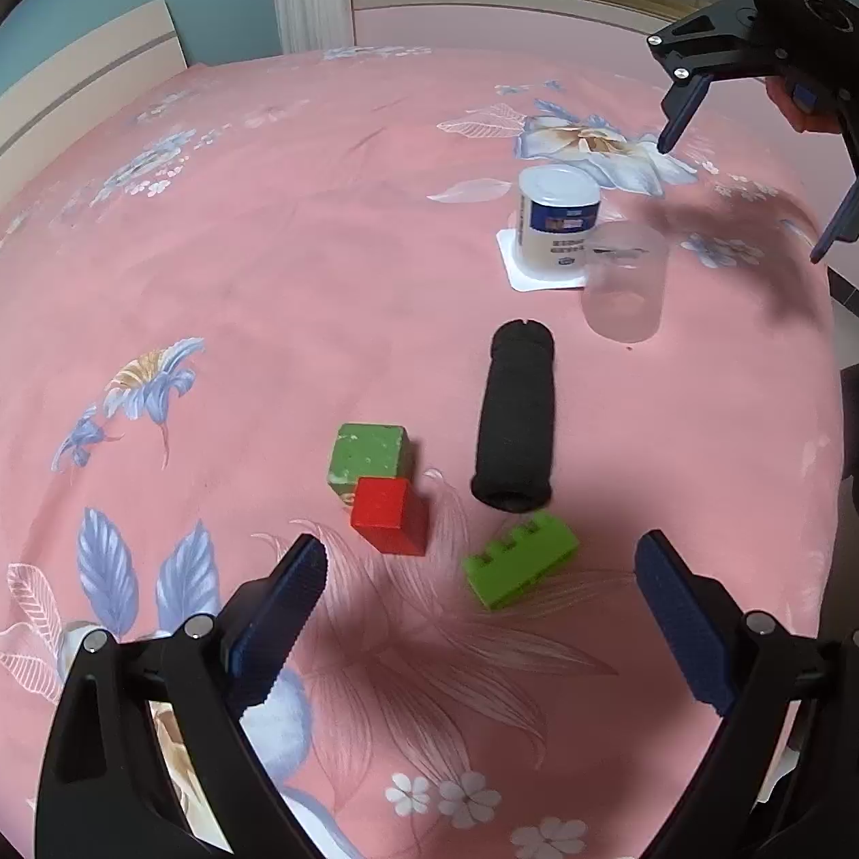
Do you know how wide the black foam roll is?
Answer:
3.2 centimeters.
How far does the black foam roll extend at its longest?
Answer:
8.8 centimeters.
